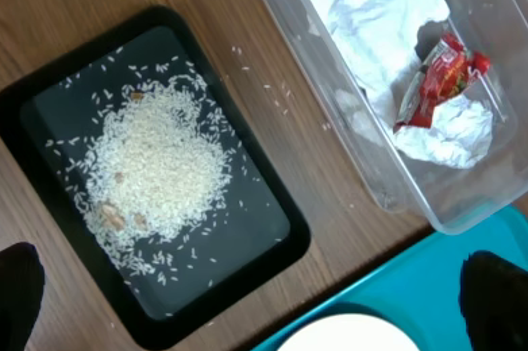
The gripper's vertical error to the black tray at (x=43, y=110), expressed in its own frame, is 10 centimeters down.
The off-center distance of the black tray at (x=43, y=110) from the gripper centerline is 20 centimeters left.
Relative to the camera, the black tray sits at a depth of 41 centimeters.
